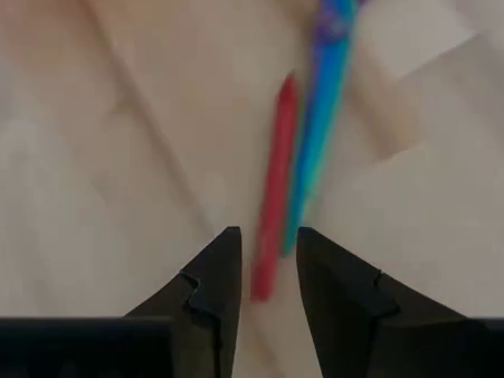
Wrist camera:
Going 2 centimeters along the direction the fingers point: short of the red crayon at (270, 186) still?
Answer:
Yep.
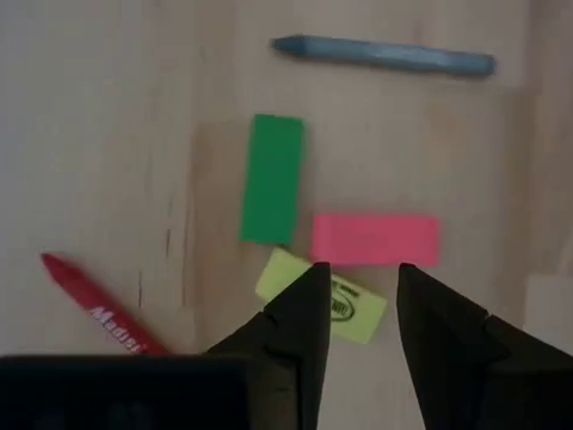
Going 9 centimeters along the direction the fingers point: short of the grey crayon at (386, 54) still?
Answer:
Nope.
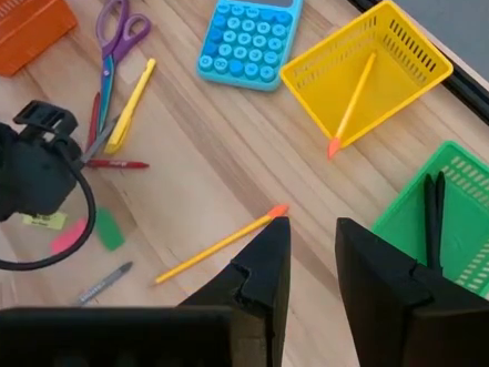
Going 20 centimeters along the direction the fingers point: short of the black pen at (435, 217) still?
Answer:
Yep.
